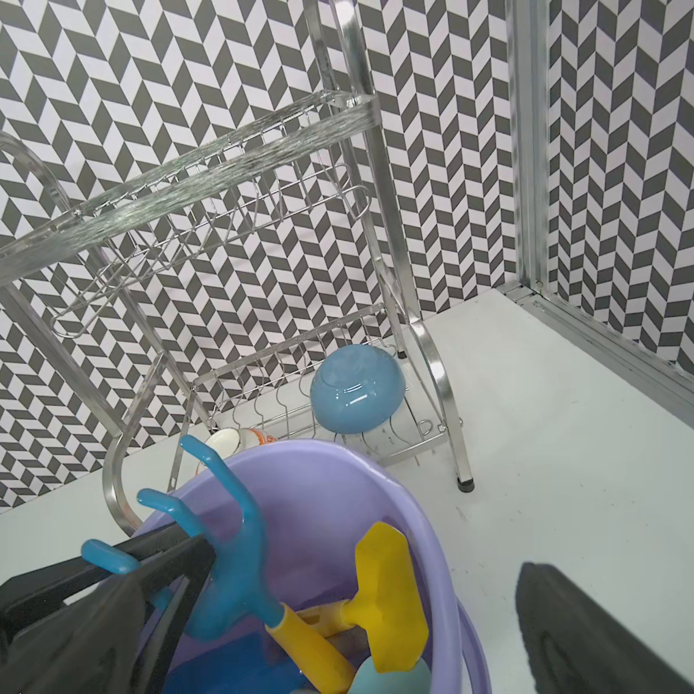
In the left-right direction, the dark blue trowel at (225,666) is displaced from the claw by 5.3 cm left.
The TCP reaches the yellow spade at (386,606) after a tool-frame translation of 4.0 cm right, 10.1 cm down and 6.1 cm forward.
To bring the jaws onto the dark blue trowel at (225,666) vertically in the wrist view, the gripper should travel 19.3 cm down.
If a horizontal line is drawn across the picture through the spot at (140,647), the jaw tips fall above it.
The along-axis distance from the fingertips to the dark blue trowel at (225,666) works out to 8.2 cm.
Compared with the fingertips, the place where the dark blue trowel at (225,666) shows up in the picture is lower.
